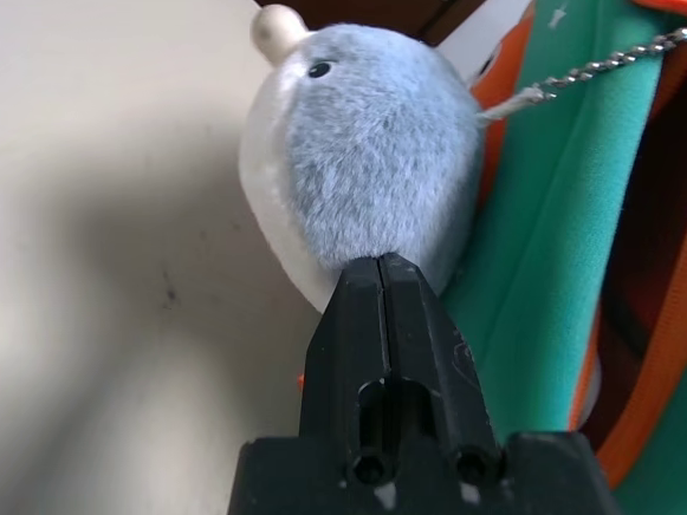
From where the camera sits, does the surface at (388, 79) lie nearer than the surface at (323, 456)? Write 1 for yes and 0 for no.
0
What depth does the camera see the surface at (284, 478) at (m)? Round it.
0.06
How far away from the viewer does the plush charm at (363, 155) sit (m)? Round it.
0.12
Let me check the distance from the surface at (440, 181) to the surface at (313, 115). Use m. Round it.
0.04
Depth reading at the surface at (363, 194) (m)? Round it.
0.12
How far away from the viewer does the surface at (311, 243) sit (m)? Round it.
0.12
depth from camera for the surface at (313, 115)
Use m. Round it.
0.12
